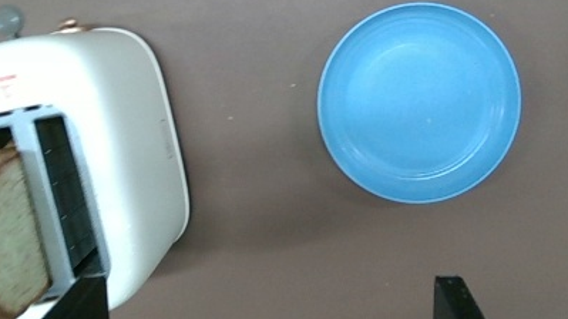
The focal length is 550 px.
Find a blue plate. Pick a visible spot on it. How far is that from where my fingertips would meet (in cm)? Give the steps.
Where the fingertips would meet: pixel (273, 287), depth ≈ 16.4 cm
Blue plate: pixel (419, 101), depth ≈ 55.9 cm
Forward = object depth - fingertip depth = 55.9 - 16.4 = 39.5 cm
Right of the fingertips ≈ 12.3 cm
Down from the fingertips ≈ -3.9 cm
Straight-line distance = sqrt(forward^2 + right^2 + down^2) = sqrt(39.5^2 + 12.3^2 + (-3.9)^2) = 41.6 cm
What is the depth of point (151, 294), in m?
0.59
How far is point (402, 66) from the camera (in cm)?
55.5
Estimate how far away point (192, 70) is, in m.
0.57
